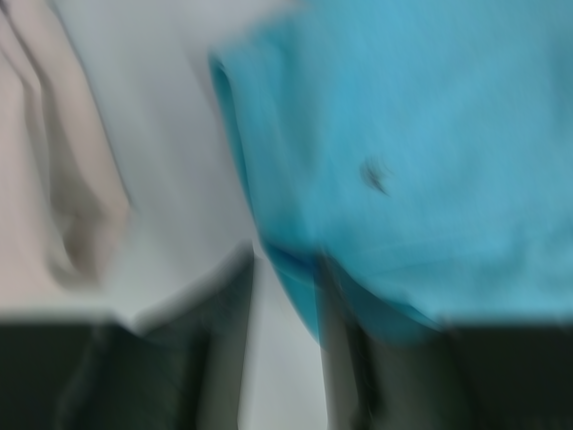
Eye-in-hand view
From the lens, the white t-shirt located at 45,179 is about 15.4 centimeters away.
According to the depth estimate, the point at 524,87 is 14.2 centimeters from the camera.
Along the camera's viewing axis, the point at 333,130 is 15.7 centimeters out.
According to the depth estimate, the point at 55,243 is 14.5 centimeters from the camera.
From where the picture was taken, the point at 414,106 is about 15.1 centimeters away.
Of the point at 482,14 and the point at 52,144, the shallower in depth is the point at 482,14.
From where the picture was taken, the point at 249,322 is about 13.1 centimeters away.
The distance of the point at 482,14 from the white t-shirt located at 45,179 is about 19.6 centimeters.
